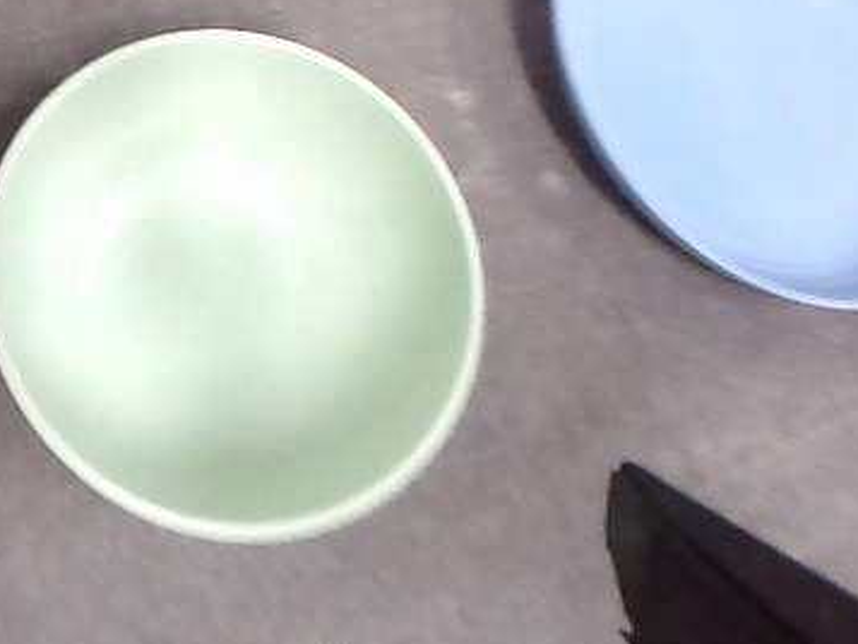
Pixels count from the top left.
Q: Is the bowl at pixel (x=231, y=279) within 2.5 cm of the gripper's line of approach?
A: no
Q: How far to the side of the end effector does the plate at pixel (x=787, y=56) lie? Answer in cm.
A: right: 19.8 cm
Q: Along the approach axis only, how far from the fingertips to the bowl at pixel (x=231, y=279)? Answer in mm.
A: 201 mm
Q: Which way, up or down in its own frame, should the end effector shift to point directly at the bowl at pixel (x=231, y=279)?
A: down
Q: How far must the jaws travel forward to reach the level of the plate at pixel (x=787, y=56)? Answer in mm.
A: 320 mm
